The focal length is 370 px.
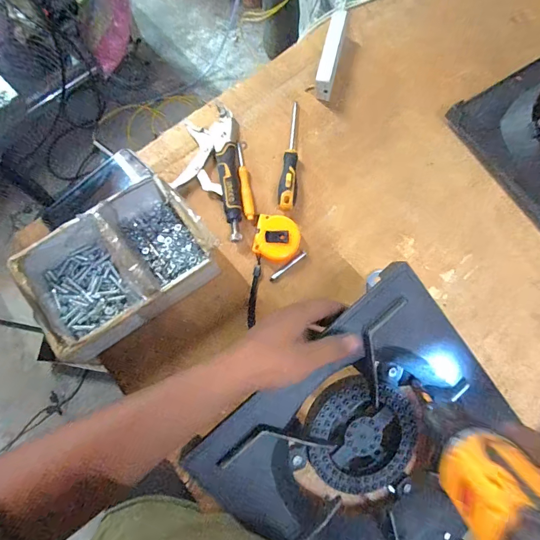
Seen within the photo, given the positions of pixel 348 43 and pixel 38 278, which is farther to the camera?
pixel 348 43

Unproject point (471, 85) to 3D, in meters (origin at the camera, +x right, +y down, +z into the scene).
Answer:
(0.332, -0.304, 0.601)

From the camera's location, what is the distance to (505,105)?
569mm

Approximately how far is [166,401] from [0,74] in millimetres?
1560

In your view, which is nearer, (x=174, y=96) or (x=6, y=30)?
(x=6, y=30)

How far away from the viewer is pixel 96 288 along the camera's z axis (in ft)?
1.657

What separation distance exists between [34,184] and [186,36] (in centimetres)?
91.5

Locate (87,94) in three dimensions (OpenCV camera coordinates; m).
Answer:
(-0.712, -0.686, 1.428)

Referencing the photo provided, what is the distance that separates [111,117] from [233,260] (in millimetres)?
1309

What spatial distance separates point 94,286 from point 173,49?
149.5cm

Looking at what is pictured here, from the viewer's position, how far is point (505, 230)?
0.545 m

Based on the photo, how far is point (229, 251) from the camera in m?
0.528

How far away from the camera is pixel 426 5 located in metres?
0.639

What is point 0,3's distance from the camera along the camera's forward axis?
1150 mm

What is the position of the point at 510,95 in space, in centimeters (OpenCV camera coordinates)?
(37.8, -27.4, 57.5)

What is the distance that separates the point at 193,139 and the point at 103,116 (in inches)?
45.06

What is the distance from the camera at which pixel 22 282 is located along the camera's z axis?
0.433 m

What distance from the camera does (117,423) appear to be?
0.303 metres

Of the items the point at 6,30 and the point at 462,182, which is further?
the point at 6,30

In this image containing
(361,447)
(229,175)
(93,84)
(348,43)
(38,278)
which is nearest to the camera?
(361,447)

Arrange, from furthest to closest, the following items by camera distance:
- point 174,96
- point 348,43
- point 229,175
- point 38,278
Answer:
point 174,96, point 348,43, point 229,175, point 38,278

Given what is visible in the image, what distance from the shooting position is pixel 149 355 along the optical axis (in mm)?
503

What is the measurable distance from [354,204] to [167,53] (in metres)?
1.471
